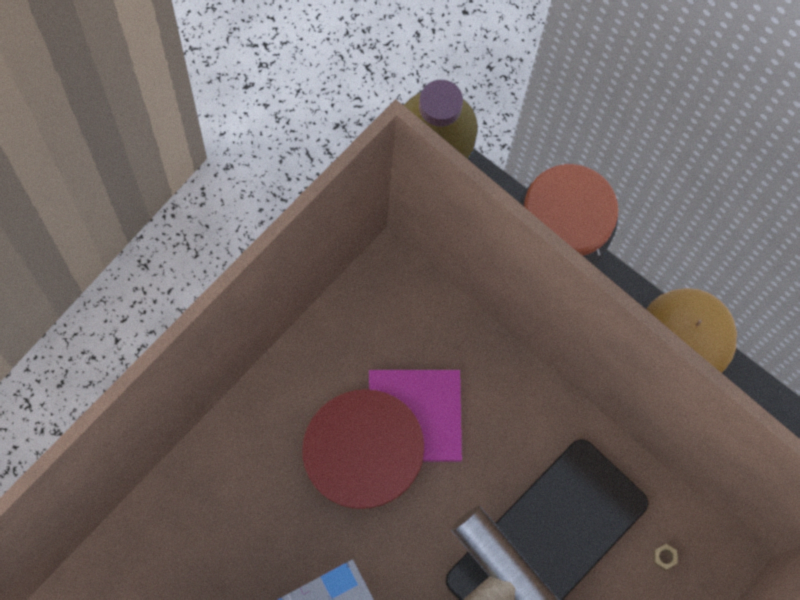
Tell me the distance between the camera and the phone at x=563, y=521.
1120 millimeters
Which is closer: pixel x=520, y=90, pixel x=530, y=429?
pixel x=530, y=429
What's the distance from my viewpoint to the coaster at x=363, y=449?
1124 millimeters
